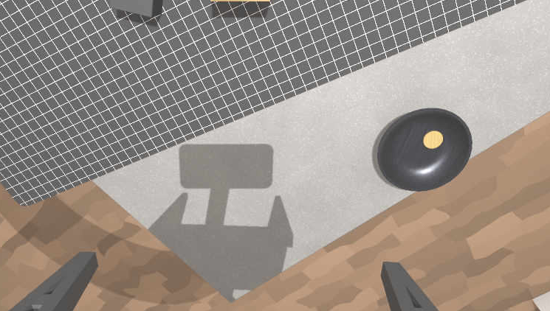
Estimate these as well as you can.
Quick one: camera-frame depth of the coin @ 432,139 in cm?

Approximately 41.9 centimetres.

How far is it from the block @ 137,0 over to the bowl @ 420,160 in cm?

Approximately 32.3 centimetres.

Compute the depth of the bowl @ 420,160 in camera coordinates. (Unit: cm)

Approximately 43.1 centimetres.

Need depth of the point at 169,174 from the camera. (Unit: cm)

Approximately 45.5 centimetres.

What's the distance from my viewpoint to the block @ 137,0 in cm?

Approximately 34.6 centimetres.

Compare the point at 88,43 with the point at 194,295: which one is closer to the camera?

The point at 88,43.

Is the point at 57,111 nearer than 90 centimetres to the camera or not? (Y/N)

Y.

